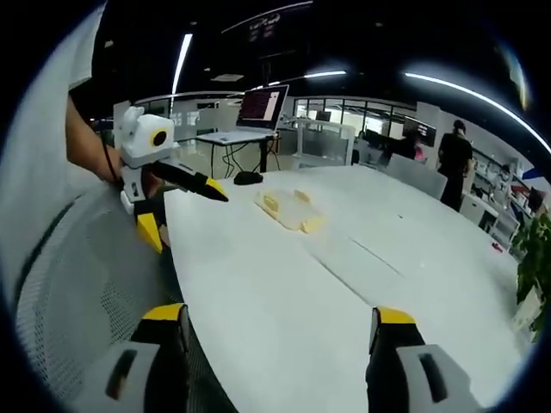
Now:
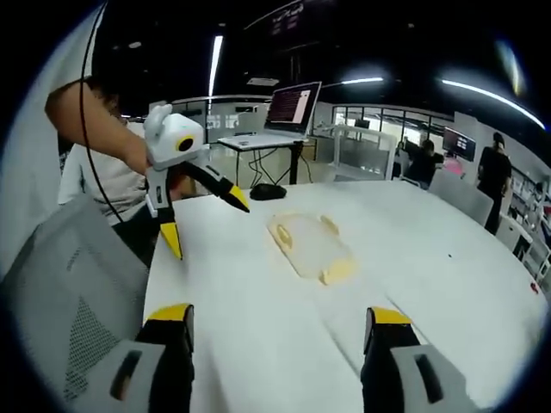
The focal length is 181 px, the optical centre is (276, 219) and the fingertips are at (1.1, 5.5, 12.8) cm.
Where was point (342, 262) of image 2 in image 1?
[317, 219]
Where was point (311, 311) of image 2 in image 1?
[300, 248]
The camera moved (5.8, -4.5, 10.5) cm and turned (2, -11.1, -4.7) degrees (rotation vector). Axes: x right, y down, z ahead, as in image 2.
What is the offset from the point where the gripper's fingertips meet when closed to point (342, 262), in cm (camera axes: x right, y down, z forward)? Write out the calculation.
Same point in image 1: (317, 219)
Lens distortion: too large to triangulate
Estimated depth ≈ 27.5 cm
Right of the camera ≈ 10.8 cm
Down from the camera ≈ 7.0 cm
Offset = (right, down, depth) - fingertips = (10.8, 7.0, 27.5) - (1.1, 5.5, 12.8) = (9.7, 1.5, 14.7) cm
Between the fingers? no
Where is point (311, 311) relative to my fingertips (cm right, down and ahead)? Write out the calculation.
Same point in image 1: (300, 248)
Lens distortion: too large to triangulate
Estimated depth ≈ 20.1 cm
Right of the camera ≈ 4.3 cm
Down from the camera ≈ 11.5 cm
Offset = (right, down, depth) - fingertips = (4.3, 11.5, 20.1) - (1.1, 5.5, 12.8) = (3.2, 6.0, 7.3) cm
Between the fingers? no
